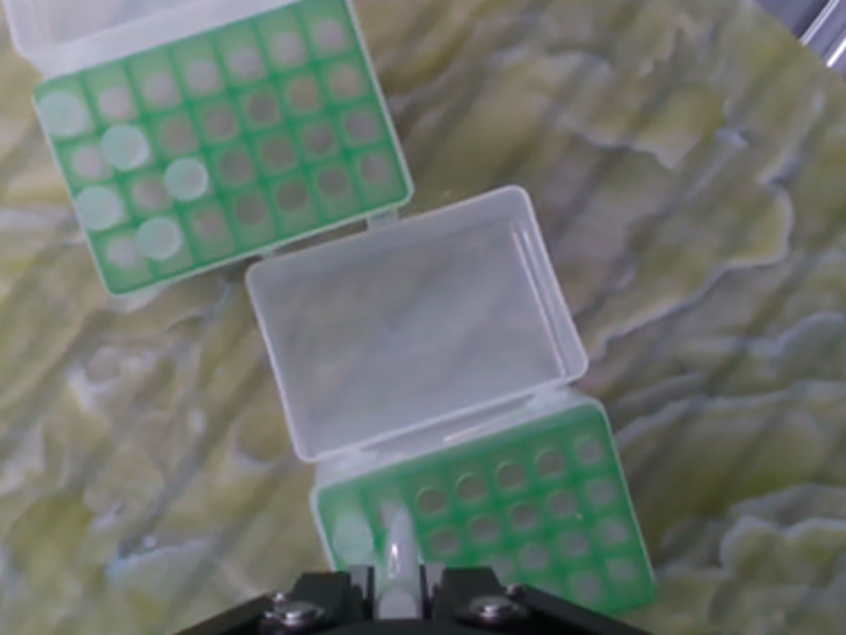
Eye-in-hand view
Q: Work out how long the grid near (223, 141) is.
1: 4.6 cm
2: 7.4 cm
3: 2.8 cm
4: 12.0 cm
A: 4
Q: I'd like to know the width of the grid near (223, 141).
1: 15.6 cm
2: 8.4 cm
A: 2
